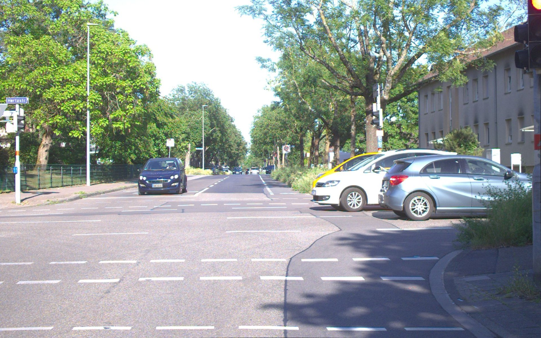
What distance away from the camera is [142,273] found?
39.7ft

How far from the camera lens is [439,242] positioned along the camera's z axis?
15.9 m

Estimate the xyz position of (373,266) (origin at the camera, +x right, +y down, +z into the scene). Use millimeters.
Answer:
(1387, 1326, 12749)

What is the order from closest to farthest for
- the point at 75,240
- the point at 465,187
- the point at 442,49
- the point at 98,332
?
the point at 98,332 < the point at 75,240 < the point at 465,187 < the point at 442,49

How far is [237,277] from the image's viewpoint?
38.2 ft

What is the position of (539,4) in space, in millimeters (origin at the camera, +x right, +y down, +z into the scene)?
(10336, -6115, 36875)

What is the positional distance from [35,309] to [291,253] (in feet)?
18.8

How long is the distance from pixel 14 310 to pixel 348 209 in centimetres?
1643

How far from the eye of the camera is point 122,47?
174 ft

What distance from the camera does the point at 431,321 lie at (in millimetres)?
8794

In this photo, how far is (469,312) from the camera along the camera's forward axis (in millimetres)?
9276

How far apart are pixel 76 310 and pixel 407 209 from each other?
41.0 feet

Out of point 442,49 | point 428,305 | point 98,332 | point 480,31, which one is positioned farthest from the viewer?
point 480,31

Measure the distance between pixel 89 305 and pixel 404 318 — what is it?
121 inches

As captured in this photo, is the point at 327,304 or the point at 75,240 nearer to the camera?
the point at 327,304

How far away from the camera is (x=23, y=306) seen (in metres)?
9.66

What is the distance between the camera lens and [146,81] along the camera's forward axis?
53.0 m

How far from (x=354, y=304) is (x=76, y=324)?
2.86 meters

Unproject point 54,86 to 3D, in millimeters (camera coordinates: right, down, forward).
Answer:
(-12129, -4449, 54655)

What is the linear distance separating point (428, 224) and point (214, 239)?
17.5 feet

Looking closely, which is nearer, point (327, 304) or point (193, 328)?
point (193, 328)

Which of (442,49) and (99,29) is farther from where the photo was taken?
(99,29)

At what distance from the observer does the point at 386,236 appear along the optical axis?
17.3 metres
